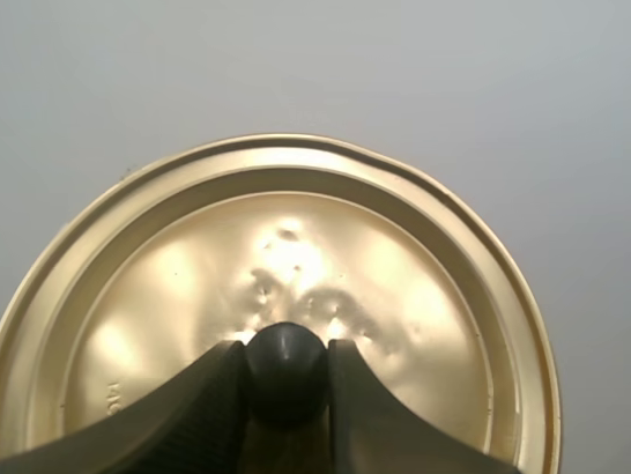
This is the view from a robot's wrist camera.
Need depth of the gold lid @ (x=420, y=306) from the camera. [m]
=> About 0.145m from the camera.
Of the point at (x=341, y=219) and the point at (x=128, y=1), which sits deeper in the scene?
=> The more distant is the point at (x=128, y=1).
What's the camera's distance to the point at (x=146, y=86) (m)?
=> 0.358m or so.
